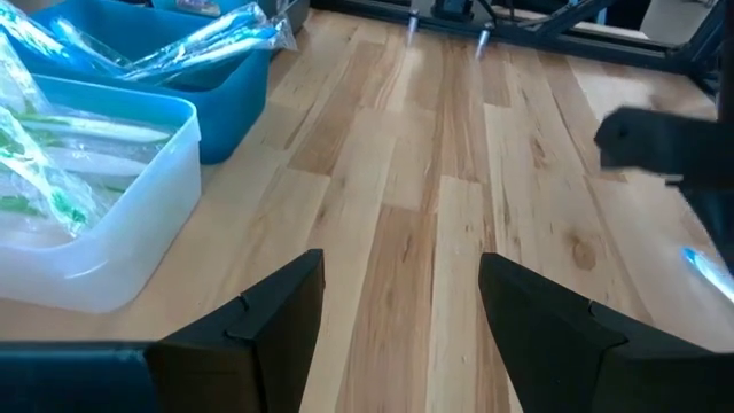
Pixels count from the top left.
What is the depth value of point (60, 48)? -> 27.7 cm.
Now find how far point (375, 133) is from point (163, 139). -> 18.2 cm.
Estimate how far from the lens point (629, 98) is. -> 47.3 cm.
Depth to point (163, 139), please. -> 23.3 cm.
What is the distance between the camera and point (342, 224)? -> 26.6 cm.
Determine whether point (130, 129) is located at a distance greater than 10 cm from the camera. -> Yes.
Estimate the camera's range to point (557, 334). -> 6.9 cm.
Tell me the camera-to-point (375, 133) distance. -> 35.1 cm.
